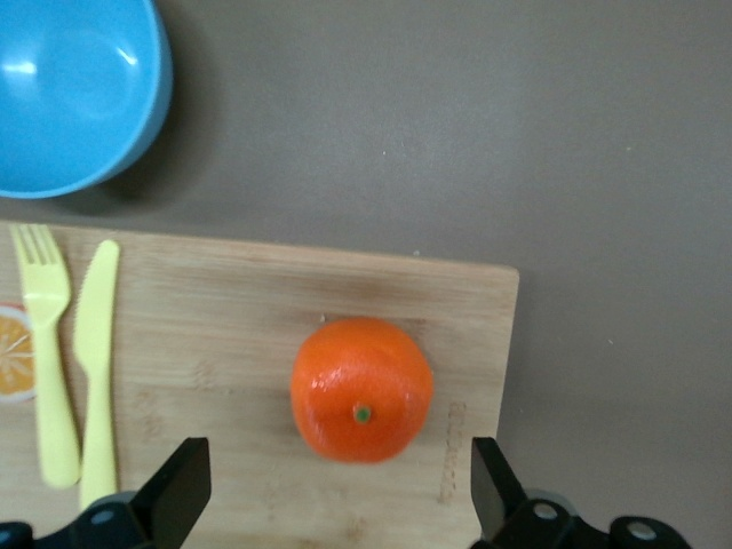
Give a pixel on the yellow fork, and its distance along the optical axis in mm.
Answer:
column 44, row 343, 253 mm
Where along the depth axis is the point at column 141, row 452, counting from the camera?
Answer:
The point at column 141, row 452 is at a depth of 270 mm.
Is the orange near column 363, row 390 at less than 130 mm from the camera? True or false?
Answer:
False
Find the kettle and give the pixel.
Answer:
This image doesn't seem to have a kettle in it.
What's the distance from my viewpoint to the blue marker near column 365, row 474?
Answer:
I can't find the blue marker in this picture.
